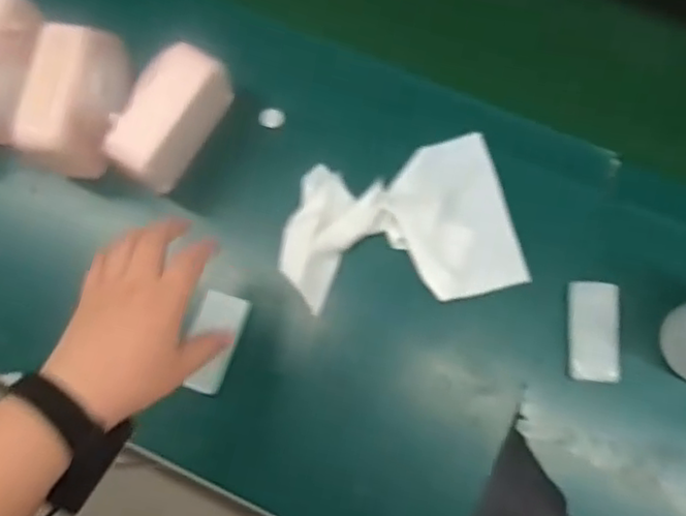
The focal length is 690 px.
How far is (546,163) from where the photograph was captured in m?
0.679

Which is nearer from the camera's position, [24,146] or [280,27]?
[24,146]

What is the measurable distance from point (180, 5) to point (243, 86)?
11.0cm

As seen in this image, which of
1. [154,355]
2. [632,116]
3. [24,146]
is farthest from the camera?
[632,116]

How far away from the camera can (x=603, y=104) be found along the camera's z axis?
2.280 ft

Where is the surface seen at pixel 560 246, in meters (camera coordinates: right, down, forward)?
(0.208, -0.011, 0.642)

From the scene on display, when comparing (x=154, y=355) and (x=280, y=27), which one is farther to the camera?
(x=280, y=27)

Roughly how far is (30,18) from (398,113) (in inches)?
14.47

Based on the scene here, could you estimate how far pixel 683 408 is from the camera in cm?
59.6

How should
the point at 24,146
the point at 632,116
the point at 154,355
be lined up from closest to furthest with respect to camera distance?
the point at 154,355 → the point at 24,146 → the point at 632,116

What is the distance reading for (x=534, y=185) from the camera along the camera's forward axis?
2.199 ft

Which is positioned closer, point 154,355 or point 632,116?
point 154,355

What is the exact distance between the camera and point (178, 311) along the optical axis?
1.611 ft

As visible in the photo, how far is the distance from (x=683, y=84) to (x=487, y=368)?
34.7 cm

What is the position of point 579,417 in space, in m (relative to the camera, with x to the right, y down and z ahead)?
(0.213, 0.143, 0.609)

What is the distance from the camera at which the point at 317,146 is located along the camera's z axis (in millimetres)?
724

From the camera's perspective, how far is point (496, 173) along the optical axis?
2.159 feet

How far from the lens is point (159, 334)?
1.566 feet

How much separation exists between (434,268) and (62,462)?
1.137 feet

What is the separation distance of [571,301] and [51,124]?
1.629 ft

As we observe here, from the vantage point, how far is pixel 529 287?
637 millimetres

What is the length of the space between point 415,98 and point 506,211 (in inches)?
6.65

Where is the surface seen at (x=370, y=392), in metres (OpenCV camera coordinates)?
(0.028, 0.130, 0.673)
